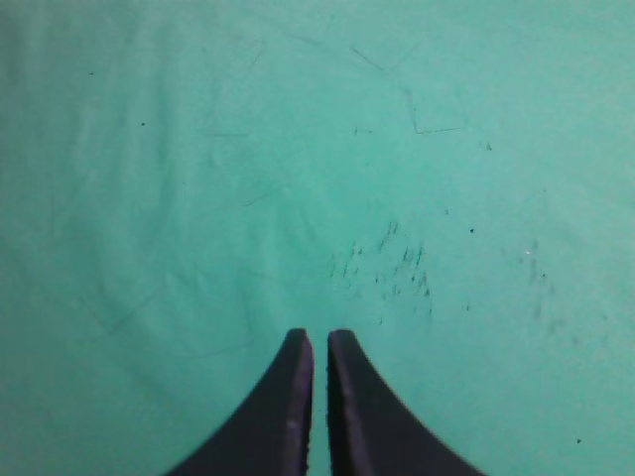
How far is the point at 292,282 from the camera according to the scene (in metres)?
0.271

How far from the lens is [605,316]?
0.256 meters

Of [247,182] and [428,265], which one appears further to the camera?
[247,182]

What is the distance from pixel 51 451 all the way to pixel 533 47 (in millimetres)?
361

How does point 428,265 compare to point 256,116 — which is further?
point 256,116

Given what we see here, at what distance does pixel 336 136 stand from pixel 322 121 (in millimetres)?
14

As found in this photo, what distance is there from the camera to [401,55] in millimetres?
319

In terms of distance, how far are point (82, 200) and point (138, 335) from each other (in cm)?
9.1

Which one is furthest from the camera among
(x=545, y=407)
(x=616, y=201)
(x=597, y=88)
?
(x=597, y=88)

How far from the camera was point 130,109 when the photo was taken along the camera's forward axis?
316 millimetres

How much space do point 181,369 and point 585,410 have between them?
205 mm

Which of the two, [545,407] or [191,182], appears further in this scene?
[191,182]

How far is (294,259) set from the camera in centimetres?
27.6

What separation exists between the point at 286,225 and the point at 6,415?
176 mm

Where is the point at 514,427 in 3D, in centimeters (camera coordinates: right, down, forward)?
(9.5, 10.1, 24.0)

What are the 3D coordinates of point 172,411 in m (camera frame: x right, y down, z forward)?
(-0.076, 0.097, 0.251)

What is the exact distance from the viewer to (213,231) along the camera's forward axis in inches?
11.20

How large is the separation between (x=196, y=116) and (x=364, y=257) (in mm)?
141

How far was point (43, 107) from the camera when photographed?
1.051 feet

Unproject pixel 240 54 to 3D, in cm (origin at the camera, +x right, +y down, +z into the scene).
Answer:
(-5.3, -11.2, 32.8)

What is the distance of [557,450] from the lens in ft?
0.773

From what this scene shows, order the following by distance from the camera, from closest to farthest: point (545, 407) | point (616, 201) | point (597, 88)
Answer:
1. point (545, 407)
2. point (616, 201)
3. point (597, 88)

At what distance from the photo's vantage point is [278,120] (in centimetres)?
30.8
